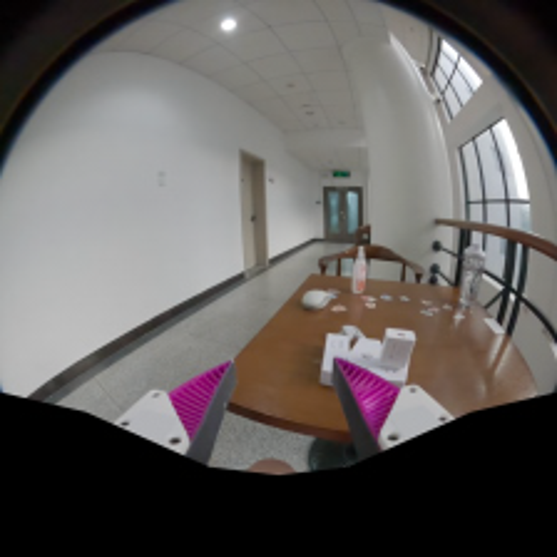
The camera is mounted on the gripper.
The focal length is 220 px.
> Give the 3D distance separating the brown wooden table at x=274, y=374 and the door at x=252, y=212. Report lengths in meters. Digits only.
3.88
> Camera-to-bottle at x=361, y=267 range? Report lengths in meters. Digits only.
0.65
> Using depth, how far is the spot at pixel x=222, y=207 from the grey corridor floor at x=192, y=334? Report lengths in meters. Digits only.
1.78
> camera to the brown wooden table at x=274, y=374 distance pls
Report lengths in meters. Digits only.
0.34
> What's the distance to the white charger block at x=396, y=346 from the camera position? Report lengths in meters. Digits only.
0.27
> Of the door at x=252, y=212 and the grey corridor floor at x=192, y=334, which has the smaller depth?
grey corridor floor
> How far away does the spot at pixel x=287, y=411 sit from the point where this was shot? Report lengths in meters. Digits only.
0.26
